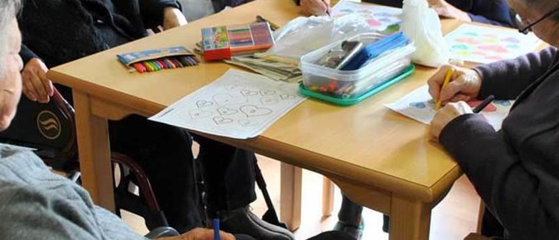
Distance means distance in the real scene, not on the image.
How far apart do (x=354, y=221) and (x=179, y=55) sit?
0.99 meters

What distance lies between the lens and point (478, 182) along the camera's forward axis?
1.17 m

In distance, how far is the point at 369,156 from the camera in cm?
121

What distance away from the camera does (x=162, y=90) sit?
147 centimetres

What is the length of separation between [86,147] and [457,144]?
0.84 metres

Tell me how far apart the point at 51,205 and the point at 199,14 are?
2821 mm

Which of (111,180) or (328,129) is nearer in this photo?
(328,129)

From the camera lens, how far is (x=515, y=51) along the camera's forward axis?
1.74 m

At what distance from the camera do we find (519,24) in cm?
134

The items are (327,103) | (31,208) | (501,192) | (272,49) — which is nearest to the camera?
(31,208)

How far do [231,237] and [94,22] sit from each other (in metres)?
1.06

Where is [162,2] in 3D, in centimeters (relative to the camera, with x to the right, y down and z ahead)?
(-37, -37, 227)

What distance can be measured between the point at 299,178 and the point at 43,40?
93 centimetres

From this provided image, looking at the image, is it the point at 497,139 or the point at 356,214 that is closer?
the point at 497,139

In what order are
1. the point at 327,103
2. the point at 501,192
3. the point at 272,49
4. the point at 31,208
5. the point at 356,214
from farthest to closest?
the point at 356,214 → the point at 272,49 → the point at 327,103 → the point at 501,192 → the point at 31,208

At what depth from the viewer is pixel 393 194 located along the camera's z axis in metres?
1.17

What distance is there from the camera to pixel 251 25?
5.87 feet

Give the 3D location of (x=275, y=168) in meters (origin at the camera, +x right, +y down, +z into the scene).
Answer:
(-0.02, 0.19, 2.92)

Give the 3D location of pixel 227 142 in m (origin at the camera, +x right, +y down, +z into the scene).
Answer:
(-0.10, 0.04, 1.32)

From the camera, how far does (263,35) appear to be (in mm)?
1738

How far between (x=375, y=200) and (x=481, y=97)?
424 millimetres

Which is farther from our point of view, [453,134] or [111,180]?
[111,180]

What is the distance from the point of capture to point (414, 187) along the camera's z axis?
3.69ft
